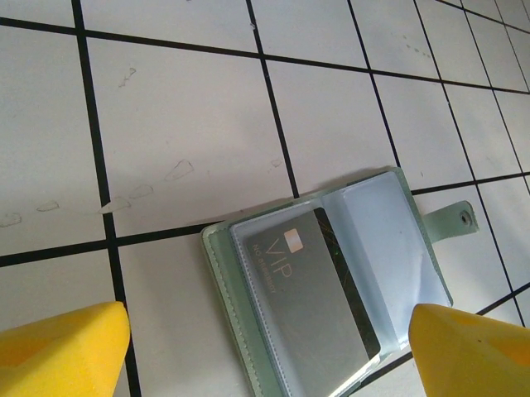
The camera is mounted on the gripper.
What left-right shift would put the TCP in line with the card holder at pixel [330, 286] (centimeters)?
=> Should be 3.4 cm right.
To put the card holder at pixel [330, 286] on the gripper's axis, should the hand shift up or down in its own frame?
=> Shift down.
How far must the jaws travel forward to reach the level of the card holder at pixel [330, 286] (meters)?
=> Close to 0.065 m.
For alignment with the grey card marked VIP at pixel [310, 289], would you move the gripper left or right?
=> Confirmed: right.
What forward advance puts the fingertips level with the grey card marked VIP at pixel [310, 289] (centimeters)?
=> About 6.0 cm, forward only.
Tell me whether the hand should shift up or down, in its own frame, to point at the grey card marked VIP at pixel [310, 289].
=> Go down.
